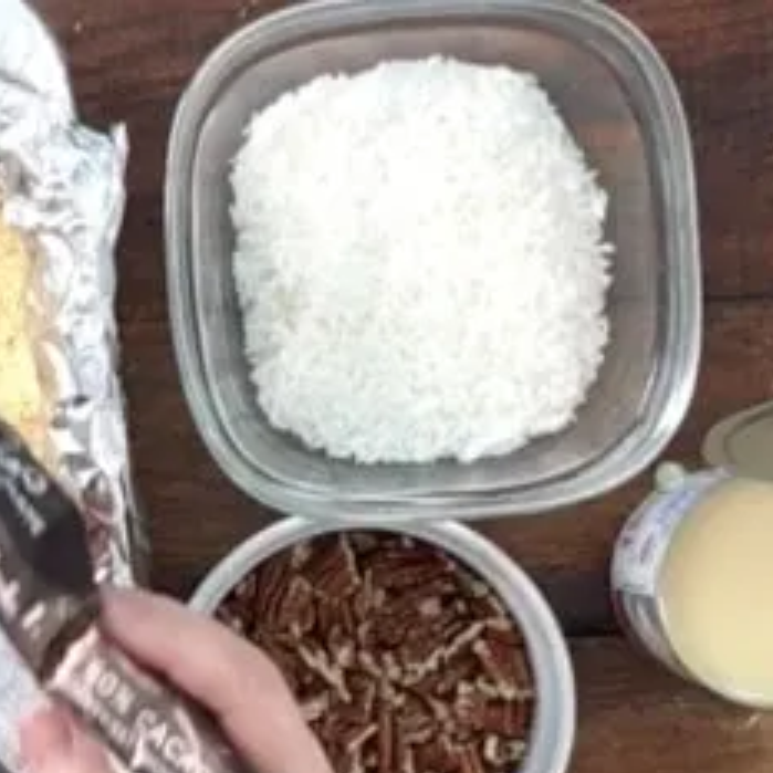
Along the viewing direction, how far away is the shredded coconut at (419, 263)? Report lengths in inches. A rough figure will do. Answer in JSON. -> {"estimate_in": 43}
What's the camera depth reading for the chopped pecan at (396, 681)? Report lengths in inches. A rough figure will do. Answer in JSON. -> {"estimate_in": 44}
Give me the depth of point (303, 641). Report lengths in inches. A rough figure will do. Answer in JSON. -> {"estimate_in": 44}
how far is it the shredded coconut at (419, 263) to the chopped pecan at (396, 681)
Report lengths in inches. A rough figure will do. Answer in JSON. -> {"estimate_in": 5}
depth of point (243, 492)
Report lengths in inches. A rough figure will do. Answer in JSON. -> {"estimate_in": 44}
Range to point (711, 58)? Report lengths in inches. A rough figure will do. Answer in JSON. -> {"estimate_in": 45}
